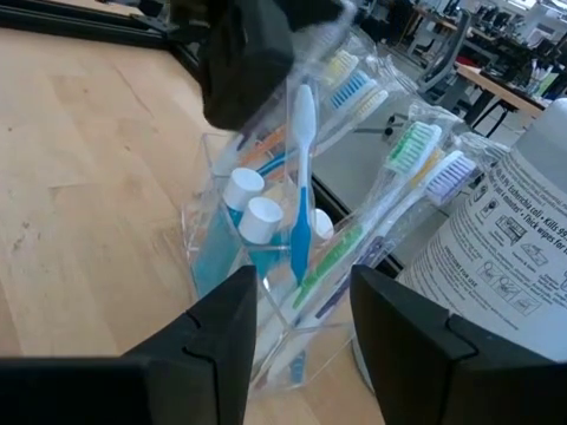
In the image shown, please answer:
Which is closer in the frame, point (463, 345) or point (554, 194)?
point (463, 345)

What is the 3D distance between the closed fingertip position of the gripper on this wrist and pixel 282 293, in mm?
132

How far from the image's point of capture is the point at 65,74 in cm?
43.0

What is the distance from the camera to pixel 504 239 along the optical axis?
7.88 inches

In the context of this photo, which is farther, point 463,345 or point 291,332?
point 291,332

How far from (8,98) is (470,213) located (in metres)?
0.414

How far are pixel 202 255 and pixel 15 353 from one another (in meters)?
0.127

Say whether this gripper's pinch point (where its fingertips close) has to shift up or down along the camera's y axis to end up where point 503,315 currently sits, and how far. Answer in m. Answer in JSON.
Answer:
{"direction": "down", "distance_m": 0.035}

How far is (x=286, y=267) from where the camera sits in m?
0.233

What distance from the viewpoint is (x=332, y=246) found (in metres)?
0.219

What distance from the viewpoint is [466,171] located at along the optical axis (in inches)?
8.37

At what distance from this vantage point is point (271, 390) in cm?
24.6

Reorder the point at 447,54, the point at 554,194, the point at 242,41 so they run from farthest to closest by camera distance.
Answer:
1. the point at 447,54
2. the point at 554,194
3. the point at 242,41

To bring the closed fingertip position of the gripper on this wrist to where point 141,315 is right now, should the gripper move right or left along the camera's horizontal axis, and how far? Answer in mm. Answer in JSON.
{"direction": "left", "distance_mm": 100}

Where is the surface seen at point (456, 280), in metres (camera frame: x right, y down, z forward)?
(0.099, 0.039, 0.222)

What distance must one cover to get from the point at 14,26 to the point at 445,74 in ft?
10.423

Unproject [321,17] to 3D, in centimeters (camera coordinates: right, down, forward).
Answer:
(2.3, -11.9, 23.3)

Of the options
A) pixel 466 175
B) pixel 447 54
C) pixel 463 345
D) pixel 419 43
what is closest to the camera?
pixel 463 345

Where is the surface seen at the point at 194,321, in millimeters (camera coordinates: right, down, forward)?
(-17, 20, 70)

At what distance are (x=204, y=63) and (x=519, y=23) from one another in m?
4.680

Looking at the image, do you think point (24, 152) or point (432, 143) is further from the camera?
point (24, 152)

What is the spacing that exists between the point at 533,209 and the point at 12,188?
341 mm

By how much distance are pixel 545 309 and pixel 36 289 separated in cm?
28.7

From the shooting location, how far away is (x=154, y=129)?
1.385 ft

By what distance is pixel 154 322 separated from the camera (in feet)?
0.812

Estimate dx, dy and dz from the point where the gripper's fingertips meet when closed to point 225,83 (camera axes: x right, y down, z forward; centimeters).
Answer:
(-3.0, -7.3, 4.8)

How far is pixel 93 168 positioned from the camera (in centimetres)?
33.4
